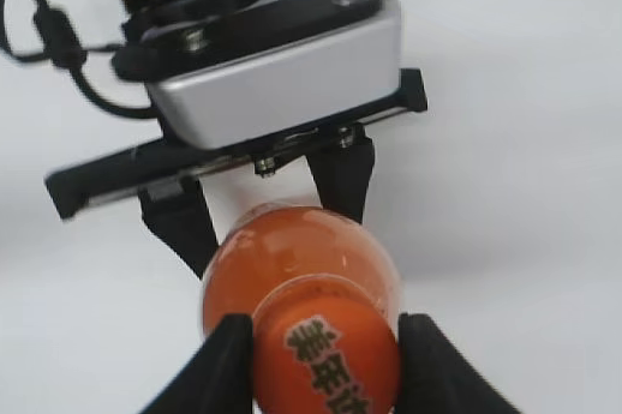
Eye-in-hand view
Operator: How far are the gripper fingertips from the cap seen at 327,379?
(A) 13 millimeters
(B) 44 millimeters
(C) 24 millimeters
Robot: (A)
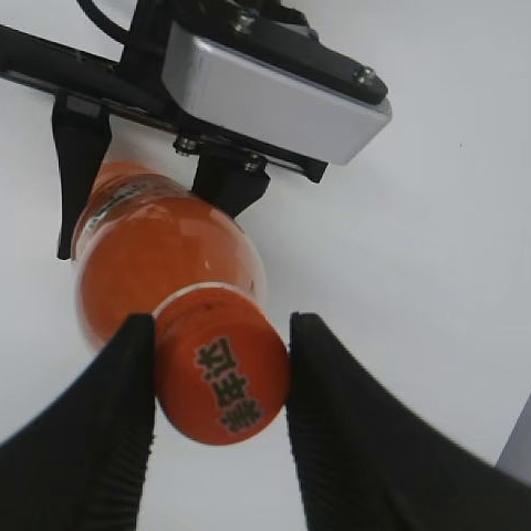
Operator: How far are the gripper fingertips from the cap seen at 221,378?
Robot: 9 millimeters
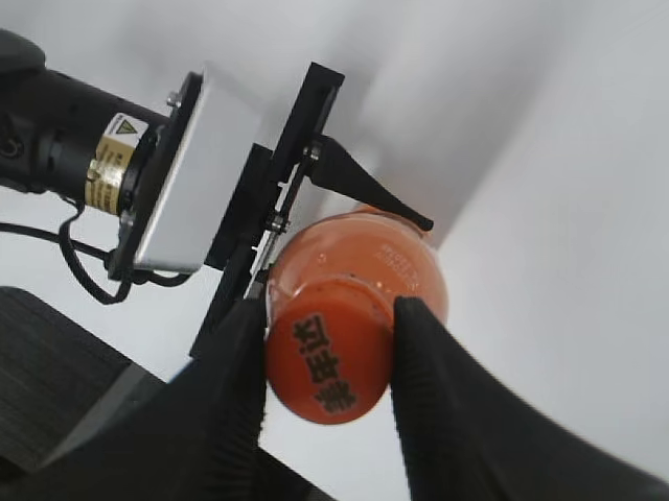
Operator: How far are the gripper fingertips from the cap seen at 329,360?
Robot: 10 millimeters
